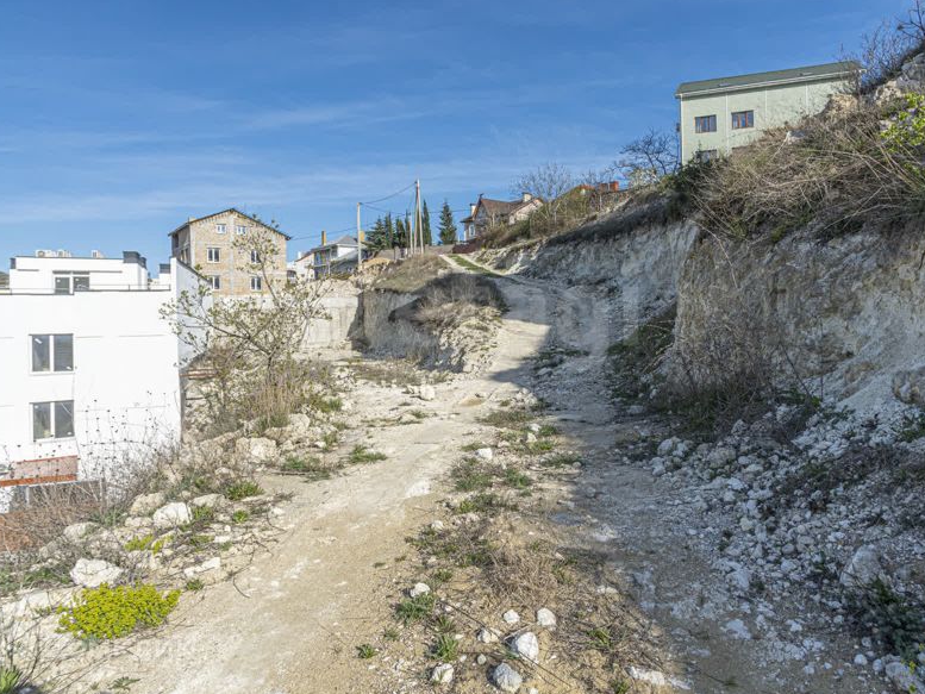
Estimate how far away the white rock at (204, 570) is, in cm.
507.0
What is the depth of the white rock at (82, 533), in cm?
566.8
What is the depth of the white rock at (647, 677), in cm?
352.0
